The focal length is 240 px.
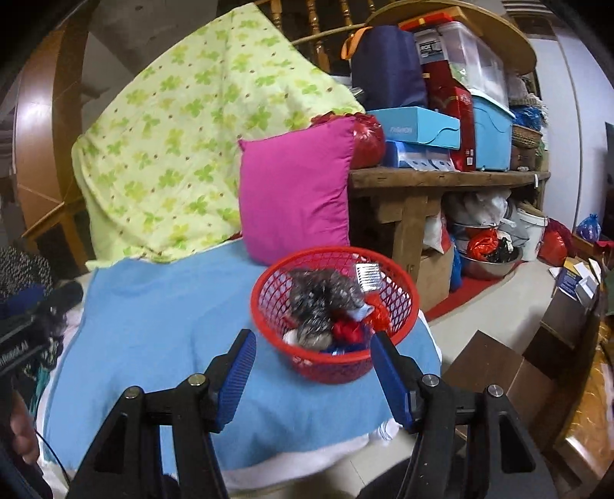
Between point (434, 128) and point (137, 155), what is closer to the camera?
point (434, 128)

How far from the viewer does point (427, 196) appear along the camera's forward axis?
637 mm

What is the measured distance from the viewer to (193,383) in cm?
7.3

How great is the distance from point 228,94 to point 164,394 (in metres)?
1.10

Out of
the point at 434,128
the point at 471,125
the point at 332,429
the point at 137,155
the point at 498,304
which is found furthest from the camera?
the point at 498,304

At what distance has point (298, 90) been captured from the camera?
0.63 meters

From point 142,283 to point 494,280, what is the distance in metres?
1.73

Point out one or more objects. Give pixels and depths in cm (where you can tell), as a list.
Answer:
- red mesh basket (399,303)
- crumpled dark plastic bag (322,299): 32.4 cm
- blue blanket (161,326): 49.3 cm
- magenta pillow (296,196): 49.6 cm
- wooden bench (441,180): 59.2 cm

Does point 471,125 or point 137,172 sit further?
point 137,172

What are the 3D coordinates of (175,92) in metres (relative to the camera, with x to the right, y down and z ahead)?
(-0.689, -0.908, 0.792)

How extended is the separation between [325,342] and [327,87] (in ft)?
2.65

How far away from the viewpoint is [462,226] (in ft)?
3.51

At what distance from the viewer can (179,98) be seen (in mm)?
816

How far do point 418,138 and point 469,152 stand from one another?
0.29 metres

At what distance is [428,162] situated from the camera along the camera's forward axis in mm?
604

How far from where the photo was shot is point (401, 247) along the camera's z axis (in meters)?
0.69

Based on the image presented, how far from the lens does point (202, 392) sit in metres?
0.07

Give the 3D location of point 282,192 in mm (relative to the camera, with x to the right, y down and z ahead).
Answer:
(-64, -178, 514)
